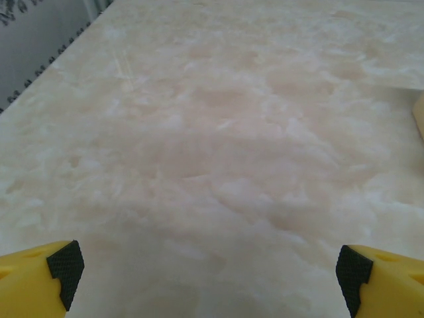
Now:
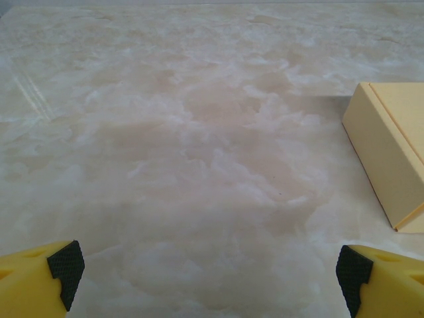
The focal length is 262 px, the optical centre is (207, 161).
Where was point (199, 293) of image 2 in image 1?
[269, 216]
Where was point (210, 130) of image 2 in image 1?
[287, 103]
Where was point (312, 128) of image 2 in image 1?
[380, 113]
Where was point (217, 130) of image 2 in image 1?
[293, 103]
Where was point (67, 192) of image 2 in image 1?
[171, 133]
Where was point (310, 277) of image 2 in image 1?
[363, 223]
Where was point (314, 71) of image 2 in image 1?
[390, 65]
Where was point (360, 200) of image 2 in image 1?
[419, 175]
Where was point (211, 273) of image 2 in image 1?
[280, 205]
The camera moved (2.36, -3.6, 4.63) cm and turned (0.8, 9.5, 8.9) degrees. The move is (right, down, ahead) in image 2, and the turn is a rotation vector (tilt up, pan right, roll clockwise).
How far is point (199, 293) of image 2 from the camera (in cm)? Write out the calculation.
Match in image 1: (269, 216)
Lens distortion: small
With the camera's turn undone = (269, 216) rotated by (-0.8, -9.5, -8.9) degrees = (233, 212)
Parallax in y = 212 - 293 = -81 px
Pixels from centre = 212 - 161 = 51 px
Depth = (focal length * move down - pixels from centre * move ahead) / parallax = (262 * (-3.6) - 51 * 4.63) / (-81) = (-943.2 - 236.13) / (-81) = -1179.33 / (-81) = 14.6 cm
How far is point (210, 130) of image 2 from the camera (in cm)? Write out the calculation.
Match in image 1: (287, 103)
Lens distortion: small
With the camera's turn undone = (287, 103) rotated by (-0.8, -9.5, -8.9) degrees = (232, 101)
Parallax in y = 101 - 130 = -29 px
Pixels from centre = 101 - 161 = -60 px
Depth = (focal length * move down - pixels from centre * move ahead) / parallax = (262 * (-3.6) - (-60) * 4.63) / (-29) = (-943.2 - (-277.8)) / (-29) = -665.4 / (-29) = 22.9 cm
